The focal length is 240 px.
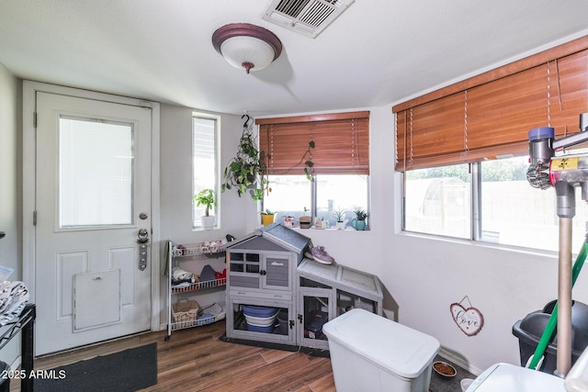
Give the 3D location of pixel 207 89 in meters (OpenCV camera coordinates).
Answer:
(-0.73, -0.89, 2.04)

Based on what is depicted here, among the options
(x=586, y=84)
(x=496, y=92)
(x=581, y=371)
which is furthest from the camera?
(x=496, y=92)

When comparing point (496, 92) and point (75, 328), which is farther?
point (75, 328)

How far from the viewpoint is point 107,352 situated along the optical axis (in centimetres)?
200

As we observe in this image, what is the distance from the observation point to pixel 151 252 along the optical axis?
2.32m

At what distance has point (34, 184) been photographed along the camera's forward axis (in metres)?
1.92

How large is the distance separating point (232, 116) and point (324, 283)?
78.1 inches

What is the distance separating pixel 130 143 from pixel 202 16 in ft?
5.13

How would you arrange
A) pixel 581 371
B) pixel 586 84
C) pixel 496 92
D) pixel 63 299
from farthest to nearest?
pixel 63 299 → pixel 496 92 → pixel 586 84 → pixel 581 371

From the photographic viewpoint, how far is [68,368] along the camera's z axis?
5.93ft

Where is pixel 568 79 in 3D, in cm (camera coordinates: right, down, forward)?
(155, -66, 138)

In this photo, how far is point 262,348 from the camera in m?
2.06

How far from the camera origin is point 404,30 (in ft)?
4.32

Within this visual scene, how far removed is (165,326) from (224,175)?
1.58 metres

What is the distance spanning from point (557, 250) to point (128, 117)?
3.41m

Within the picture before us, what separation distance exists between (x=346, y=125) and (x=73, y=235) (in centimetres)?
266

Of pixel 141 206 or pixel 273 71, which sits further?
pixel 141 206

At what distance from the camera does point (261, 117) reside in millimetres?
2707

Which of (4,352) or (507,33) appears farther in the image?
(4,352)

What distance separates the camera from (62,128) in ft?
6.66

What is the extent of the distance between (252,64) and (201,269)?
6.65 ft

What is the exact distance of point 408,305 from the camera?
2182 millimetres

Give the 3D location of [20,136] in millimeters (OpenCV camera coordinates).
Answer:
(-2122, -464, 1887)
